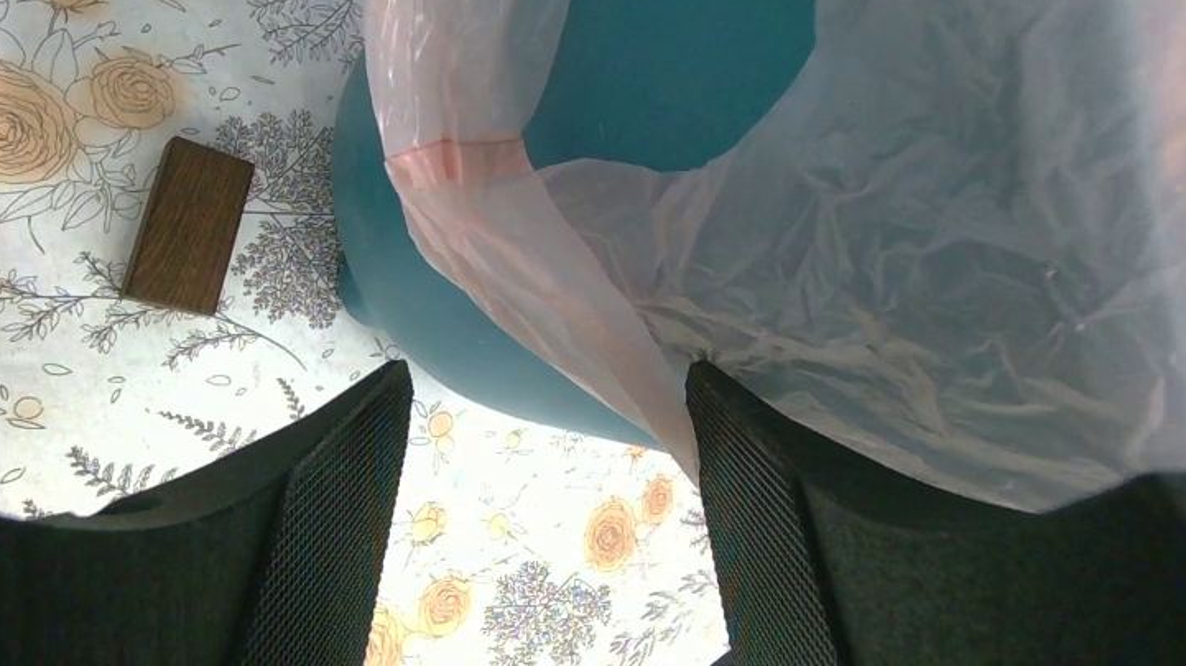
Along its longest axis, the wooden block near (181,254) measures 0.06 meters.
